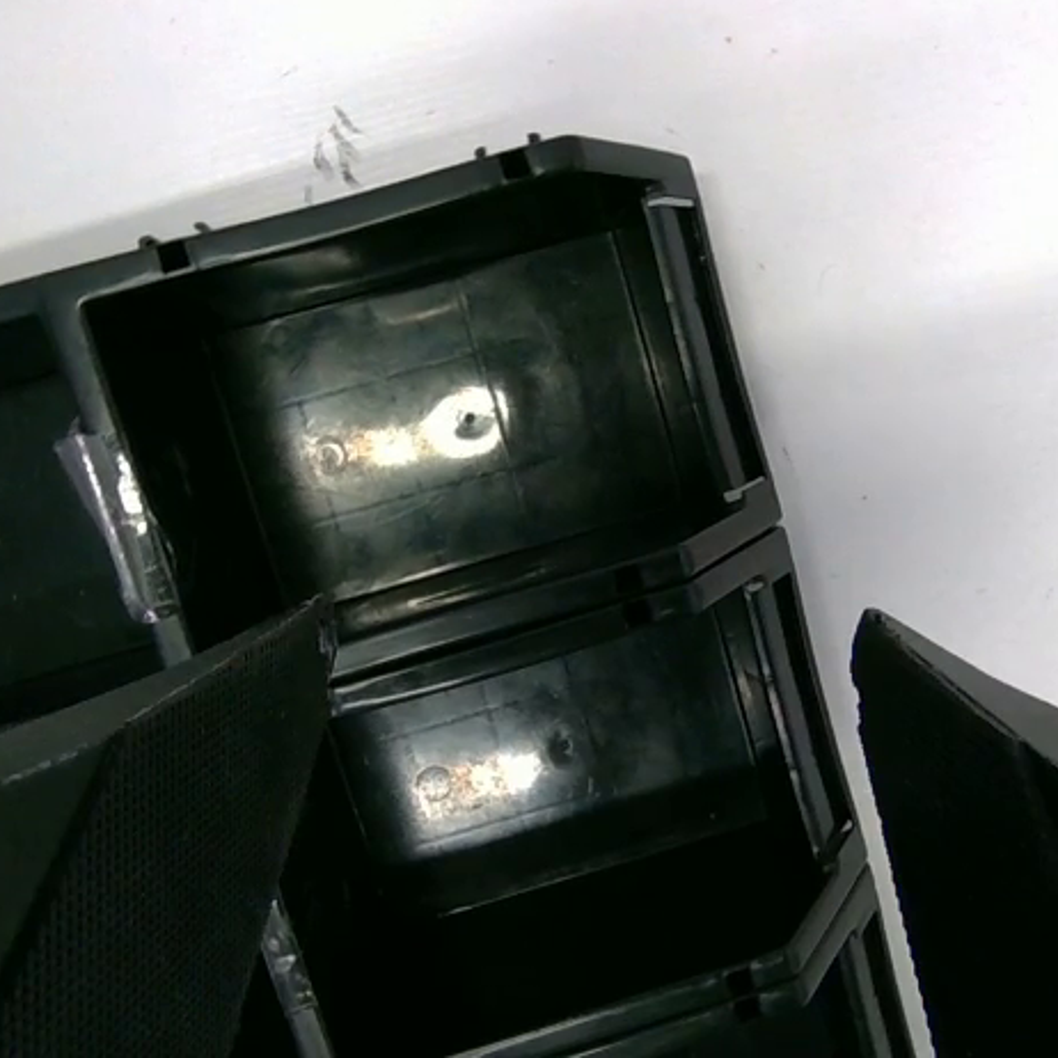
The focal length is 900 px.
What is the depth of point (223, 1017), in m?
0.110
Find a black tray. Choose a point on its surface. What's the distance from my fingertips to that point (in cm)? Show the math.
Where the fingertips would meet: pixel (588, 620), depth ≈ 14.9 cm
Black tray: pixel (452, 388), depth ≈ 30.7 cm
Ahead = object depth − fingertip depth = 30.7 − 14.9 = 15.8 cm
Right of the fingertips ≈ -5.3 cm
Down from the fingertips ≈ -6.1 cm
Total distance = √(ahead² + right² + down²) = √(15.8² + (-5.3)² + (-6.1)²) = 17.7 cm
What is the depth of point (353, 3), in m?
0.296
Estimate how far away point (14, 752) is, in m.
0.085
